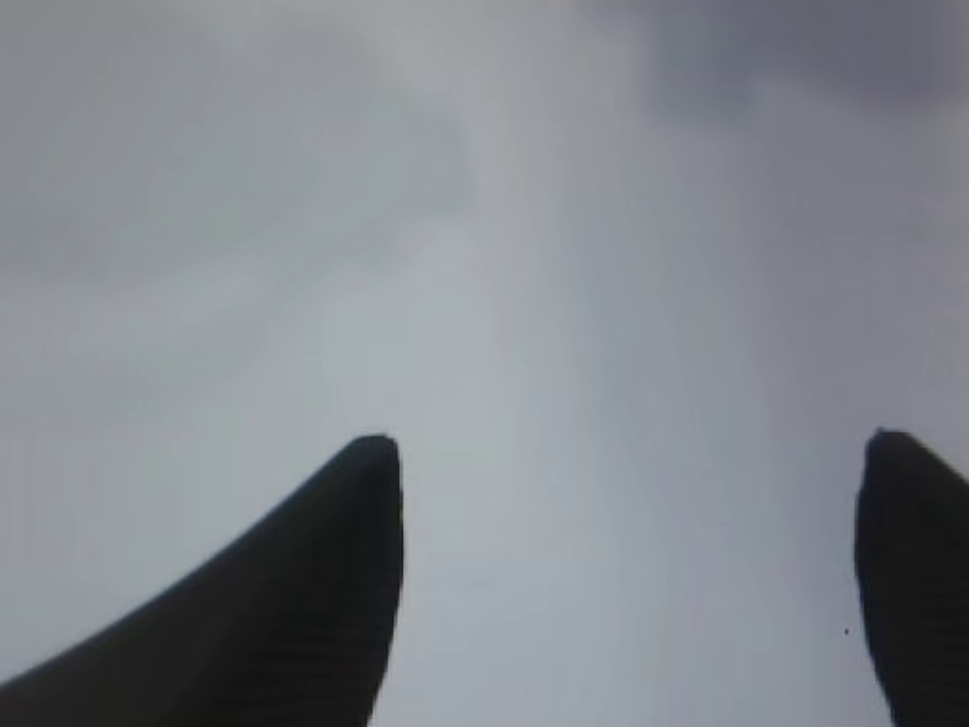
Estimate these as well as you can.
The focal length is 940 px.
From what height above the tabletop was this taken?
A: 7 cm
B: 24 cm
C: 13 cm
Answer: B
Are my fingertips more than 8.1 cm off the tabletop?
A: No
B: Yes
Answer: B
